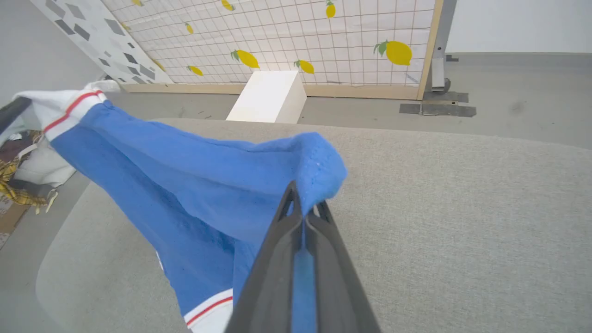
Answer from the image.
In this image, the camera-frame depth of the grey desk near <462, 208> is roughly 30.9 centimeters.
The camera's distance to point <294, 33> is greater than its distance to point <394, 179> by 44.4 centimeters.
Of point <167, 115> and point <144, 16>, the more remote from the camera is point <167, 115>.
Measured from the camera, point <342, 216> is 34.5 centimeters away.
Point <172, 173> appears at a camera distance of 17.9 centimeters.
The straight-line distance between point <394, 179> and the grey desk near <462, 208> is 9.7 centimeters.
